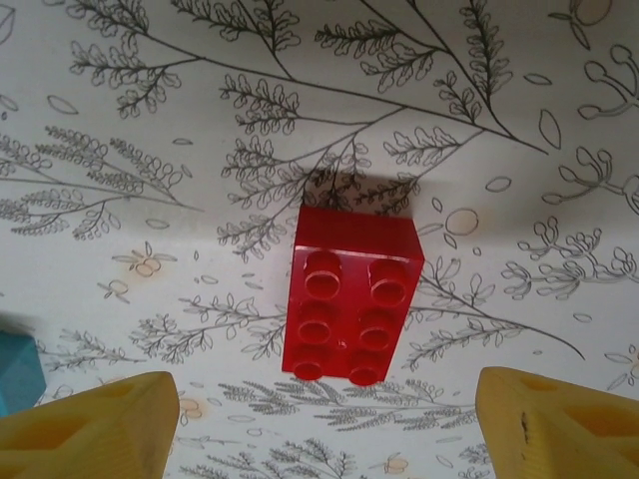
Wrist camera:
1. How far away does the table seen at (149, 120) sit from the point where this was shot (centimetres)? Round it. Spell it out.
Ten centimetres.
2. Tell which is farther away: the surface at (71, 116) or the surface at (448, 394).
The surface at (448, 394).
3. camera to the surface at (453, 224) longer than camera to the surface at (89, 384)? Reply YES or NO.
NO.
